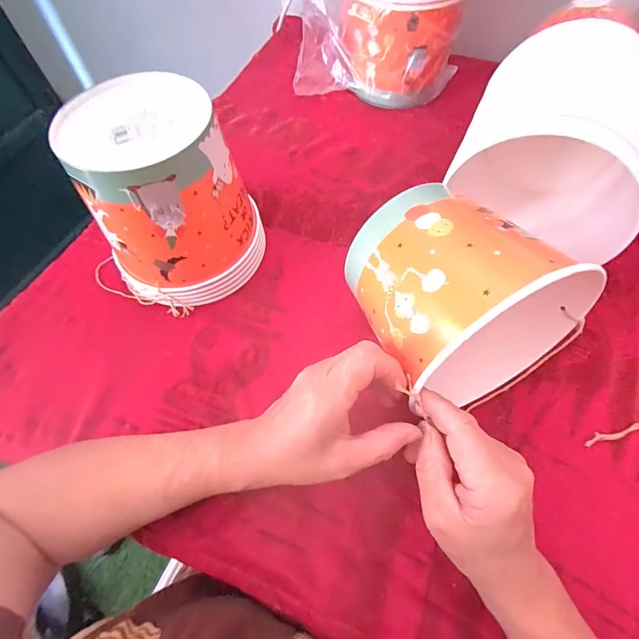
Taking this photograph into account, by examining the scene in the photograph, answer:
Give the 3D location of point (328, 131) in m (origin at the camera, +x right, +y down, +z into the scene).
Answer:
(0.014, -0.280, 0.553)

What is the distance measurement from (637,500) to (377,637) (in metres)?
0.236

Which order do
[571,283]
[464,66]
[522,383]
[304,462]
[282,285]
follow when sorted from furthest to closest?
1. [464,66]
2. [282,285]
3. [522,383]
4. [571,283]
5. [304,462]

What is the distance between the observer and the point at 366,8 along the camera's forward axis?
46.2 cm

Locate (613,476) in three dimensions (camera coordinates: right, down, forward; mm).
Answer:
(247, 132, 316)

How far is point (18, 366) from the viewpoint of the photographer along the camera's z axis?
0.386 meters

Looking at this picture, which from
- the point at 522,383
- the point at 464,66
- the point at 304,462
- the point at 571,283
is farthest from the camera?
the point at 464,66

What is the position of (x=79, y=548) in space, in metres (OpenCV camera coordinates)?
(-0.176, 0.167, 0.270)

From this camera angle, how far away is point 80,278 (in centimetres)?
43.2

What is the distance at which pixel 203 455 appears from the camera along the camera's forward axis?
10.64 inches

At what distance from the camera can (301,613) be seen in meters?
0.278

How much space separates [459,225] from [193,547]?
0.323 metres

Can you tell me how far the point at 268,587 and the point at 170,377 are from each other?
0.205 metres

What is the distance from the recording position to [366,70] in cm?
54.2

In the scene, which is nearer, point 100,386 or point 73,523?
point 73,523

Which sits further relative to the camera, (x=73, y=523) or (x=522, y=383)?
(x=522, y=383)

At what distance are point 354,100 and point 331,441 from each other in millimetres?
542

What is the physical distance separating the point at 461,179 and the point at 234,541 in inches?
17.77

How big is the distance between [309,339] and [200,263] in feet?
0.441

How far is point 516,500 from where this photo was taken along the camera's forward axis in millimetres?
212

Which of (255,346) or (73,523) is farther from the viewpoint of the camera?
(255,346)

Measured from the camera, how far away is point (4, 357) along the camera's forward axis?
39.2 cm

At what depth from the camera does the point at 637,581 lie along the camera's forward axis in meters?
0.281
